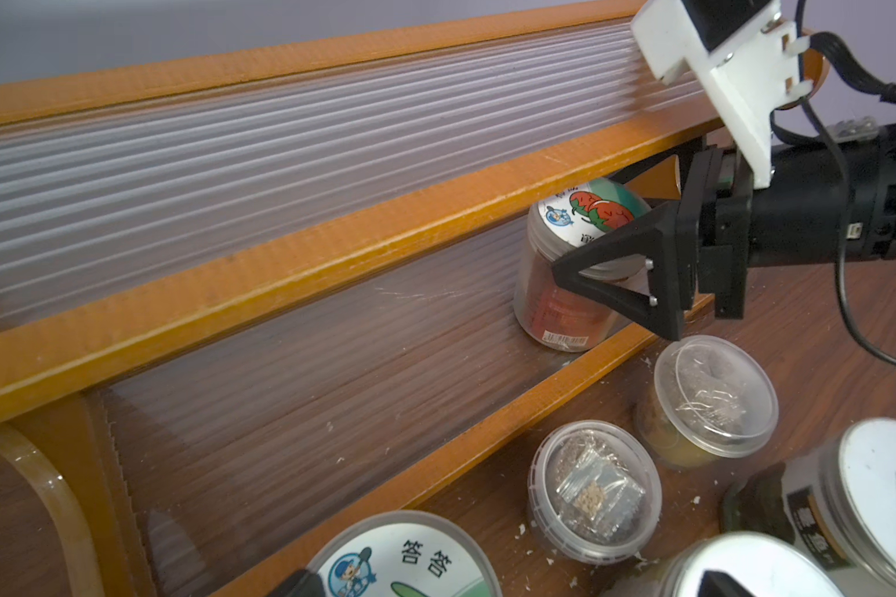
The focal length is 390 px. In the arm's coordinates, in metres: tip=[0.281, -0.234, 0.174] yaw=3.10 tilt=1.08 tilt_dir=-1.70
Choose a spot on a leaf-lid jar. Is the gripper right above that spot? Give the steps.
Leaf-lid jar: at (425, 588)
Spot straight below the gripper: (476, 594)
Offset right in the picture ~ -0.020 m
Offset up in the picture ~ 0.002 m
Picture right, in the arm's axes = (cos(yaw), sin(yaw)) = (cos(3.10), sin(3.10)) = (-0.999, 0.042)
Picture up, in the arm's axes = (-sin(yaw), cos(yaw)) = (-0.042, -0.999)
Move = offset right * picture right + offset up * picture up = -0.020 * (-0.999, 0.042) + 0.002 * (-0.042, -0.999) = (0.020, -0.003) m
New position = tip + move = (0.281, -0.234) + (0.020, -0.003) = (0.301, -0.237) m
Distance to move = sqrt(0.020**2 + (-0.003)**2) = 0.02022 m
Lined up (within 0.02 m)? 0.02022 >= 0.02, so no
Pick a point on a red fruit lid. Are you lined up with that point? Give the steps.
Red fruit lid: at (583, 214)
Spot straight below the gripper: (476, 594)
Offset right in the picture ~ 0.057 m
Offset up in the picture ~ 0.189 m
Picture right, in the arm's axes = (cos(yaw), sin(yaw)) = (cos(3.10), sin(3.10)) = (-0.999, 0.042)
Picture up, in the arm's axes = (-sin(yaw), cos(yaw)) = (-0.042, -0.999)
Move = offset right * picture right + offset up * picture up = 0.057 * (-0.999, 0.042) + 0.189 * (-0.042, -0.999) = (-0.065, -0.186) m
New position = tip + move = (0.281, -0.234) + (-0.065, -0.186) = (0.216, -0.420) m
Distance to move = sqrt((-0.065)**2 + (-0.186)**2) = 0.197 m
Lined up (within 0.02 m)? 0.197 >= 0.02, so no
